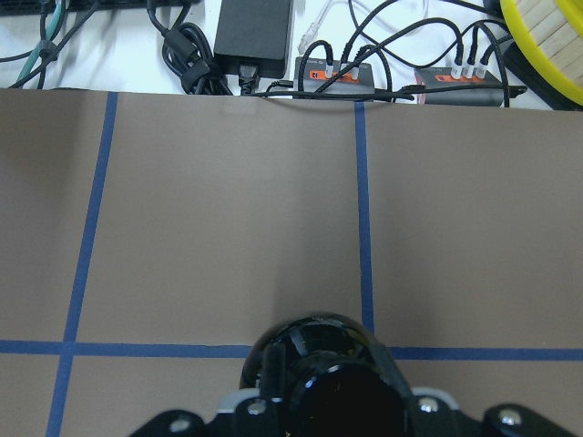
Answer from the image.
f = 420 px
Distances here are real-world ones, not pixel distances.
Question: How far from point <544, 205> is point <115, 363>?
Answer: approximately 40.0 cm

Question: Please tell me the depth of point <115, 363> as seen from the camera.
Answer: approximately 32.9 cm

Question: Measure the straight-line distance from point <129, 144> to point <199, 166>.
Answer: approximately 6.9 cm

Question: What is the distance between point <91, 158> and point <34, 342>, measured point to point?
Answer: approximately 16.2 cm

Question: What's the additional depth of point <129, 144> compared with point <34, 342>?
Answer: approximately 5.9 cm

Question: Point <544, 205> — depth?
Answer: approximately 39.4 cm

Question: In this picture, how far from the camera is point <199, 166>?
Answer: approximately 38.7 cm

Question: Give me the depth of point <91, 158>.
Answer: approximately 38.3 cm

